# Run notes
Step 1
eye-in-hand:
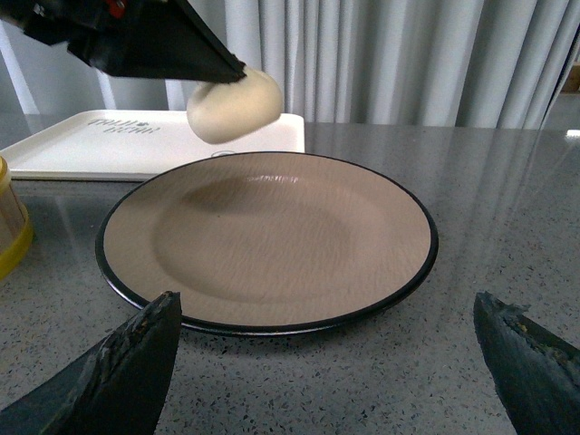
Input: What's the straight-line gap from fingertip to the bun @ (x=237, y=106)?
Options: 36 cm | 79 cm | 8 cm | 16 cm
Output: 16 cm
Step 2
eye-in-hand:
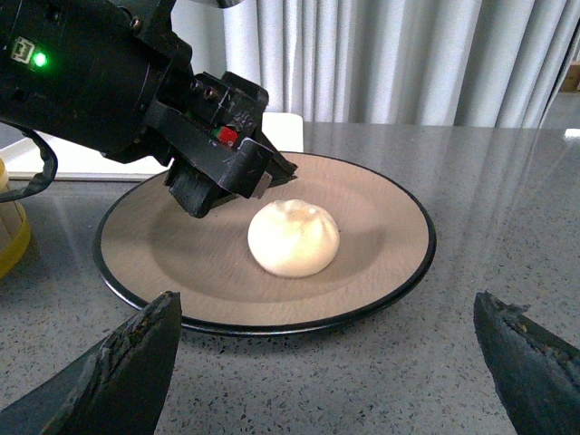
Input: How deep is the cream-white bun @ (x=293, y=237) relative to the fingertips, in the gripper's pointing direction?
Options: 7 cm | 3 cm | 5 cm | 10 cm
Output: 10 cm
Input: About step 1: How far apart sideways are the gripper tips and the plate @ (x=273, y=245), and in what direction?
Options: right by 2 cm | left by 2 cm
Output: left by 2 cm
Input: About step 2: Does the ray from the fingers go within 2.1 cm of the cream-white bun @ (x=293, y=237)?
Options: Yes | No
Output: No
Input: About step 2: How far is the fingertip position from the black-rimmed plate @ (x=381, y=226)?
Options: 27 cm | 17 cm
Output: 17 cm
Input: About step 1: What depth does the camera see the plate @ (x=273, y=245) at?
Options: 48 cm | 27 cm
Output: 27 cm
